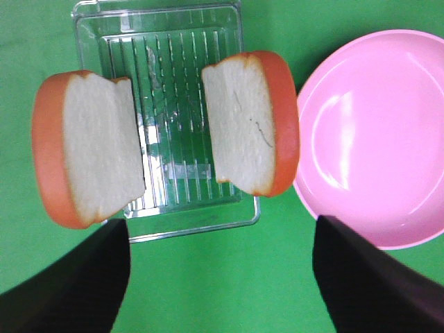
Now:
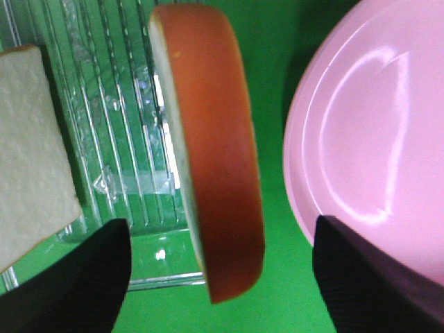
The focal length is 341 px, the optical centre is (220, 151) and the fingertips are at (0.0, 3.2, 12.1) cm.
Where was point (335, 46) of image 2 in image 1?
[312, 85]
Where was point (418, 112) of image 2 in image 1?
[360, 127]
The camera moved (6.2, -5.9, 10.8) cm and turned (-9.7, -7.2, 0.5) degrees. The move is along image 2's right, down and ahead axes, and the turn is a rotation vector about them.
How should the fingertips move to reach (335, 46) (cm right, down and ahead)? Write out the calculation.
In image 1: (312, 85)
Lens distortion: small
With the camera's turn undone = (312, 85) rotated by (9.7, 7.2, -0.5) degrees = (365, 17)
Disparity in x = 365 - 335 = 30 px
Pixels from centre = 365 - 220 = 145 px
Depth = (focal length * move right - pixels from centre * move ahead) / disparity = (341 * 6.2 - 145 * 10.8) / 30 = (2114.2 - 1566) / 30 = 548.2 / 30 = 18.3 cm
Right of the camera = (x - centre x) * depth / focal length = (335 - 220) * 18.3 / 341 = 6.2 cm
Down from the camera = (y - centre y) * depth / focal length = (46 - 151) * 18.3 / 341 = -5.6 cm
From the fingertips = (right, down, depth) - fingertips = (6.2, -5.6, 18.3) - (0.0, 3.2, 12.1) = (6.2, -8.8, 6.2) cm
Between the fingers? no
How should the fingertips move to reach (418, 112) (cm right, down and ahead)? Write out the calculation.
In image 1: (360, 127)
Lens distortion: small
With the camera's turn undone = (360, 127) rotated by (9.7, 7.2, -0.5) degrees = (418, 63)
Disparity in y = 63 - 112 = -49 px
Pixels from centre = 63 - 151 = -88 px
Depth = (focal length * move down - pixels from centre * move ahead) / disparity = (341 * (-5.9) - (-88) * 10.8) / (-49) = (-2011.9 - (-950.4)) / (-49) = -1061.5 / (-49) = 21.7 cm
Right of the camera ≈ 12.5 cm
Down from the camera ≈ -2.4 cm
From the fingertips = (right, down, depth) - fingertips = (12.5, -2.4, 21.7) - (0.0, 3.2, 12.1) = (12.5, -5.6, 9.6) cm
Between the fingers? no
